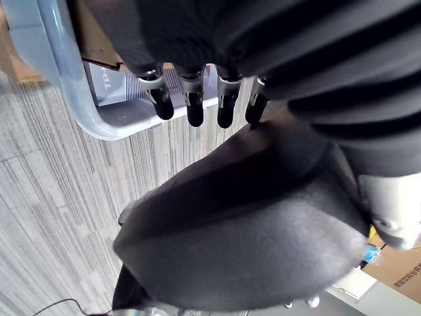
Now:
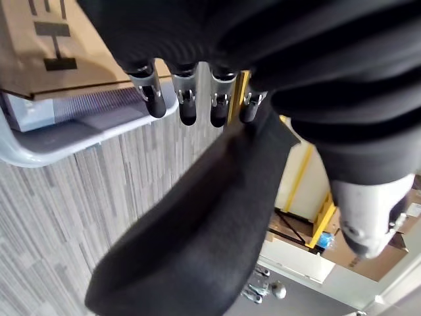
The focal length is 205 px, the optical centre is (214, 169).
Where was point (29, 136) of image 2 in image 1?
[104, 110]
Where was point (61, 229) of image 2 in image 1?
[113, 206]
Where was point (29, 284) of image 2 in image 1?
[83, 251]
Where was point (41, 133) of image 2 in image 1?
[116, 108]
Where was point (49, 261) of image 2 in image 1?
[101, 234]
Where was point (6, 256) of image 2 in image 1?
[67, 224]
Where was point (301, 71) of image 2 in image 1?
on the gripper
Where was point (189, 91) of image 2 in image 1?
on the gripper
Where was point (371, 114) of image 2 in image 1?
on the gripper
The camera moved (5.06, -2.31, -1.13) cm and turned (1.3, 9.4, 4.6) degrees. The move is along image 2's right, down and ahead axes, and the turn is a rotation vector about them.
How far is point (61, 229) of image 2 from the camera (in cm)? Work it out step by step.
Match in image 1: (113, 206)
Lens distortion: small
With the camera's turn undone = (113, 206) rotated by (-1.3, -9.4, -4.6) degrees = (70, 225)
Shift in x = 70 − 61 = 9 px, too small to triangulate
Depth ≈ 94.8 cm
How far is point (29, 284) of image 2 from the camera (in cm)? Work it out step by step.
Match in image 1: (83, 251)
Lens distortion: small
With the camera's turn undone = (83, 251) rotated by (-1.3, -9.4, -4.6) degrees = (36, 281)
Shift in x = 36 − 29 = 7 px, too small to triangulate
Depth ≈ 88.6 cm
